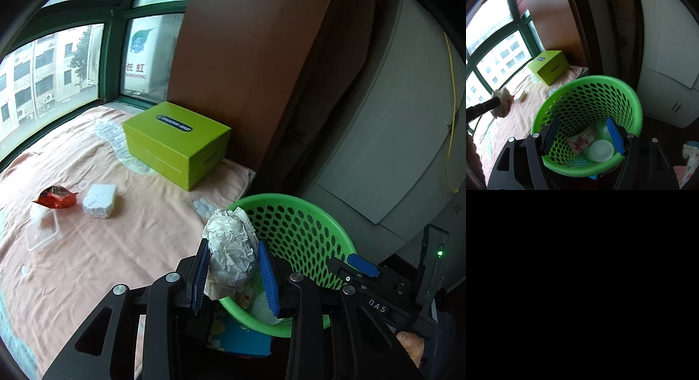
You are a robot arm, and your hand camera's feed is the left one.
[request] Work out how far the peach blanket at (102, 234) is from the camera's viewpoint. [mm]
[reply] 237 mm
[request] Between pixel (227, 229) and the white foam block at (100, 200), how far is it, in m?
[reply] 0.262 m
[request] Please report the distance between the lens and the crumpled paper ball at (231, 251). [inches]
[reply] 4.3 in
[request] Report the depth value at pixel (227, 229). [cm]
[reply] 11.9 cm
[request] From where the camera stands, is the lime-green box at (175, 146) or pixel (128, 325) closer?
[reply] Pixel (128, 325)
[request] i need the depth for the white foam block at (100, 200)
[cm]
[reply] 25.0 cm
